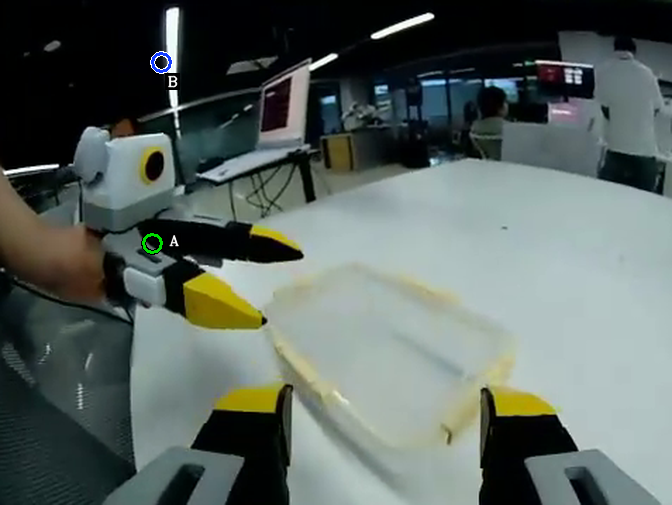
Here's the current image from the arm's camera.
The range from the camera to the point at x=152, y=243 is 21 centimeters.
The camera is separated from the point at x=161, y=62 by 350 centimeters.
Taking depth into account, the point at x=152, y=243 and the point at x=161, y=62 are 527 centimeters apart.
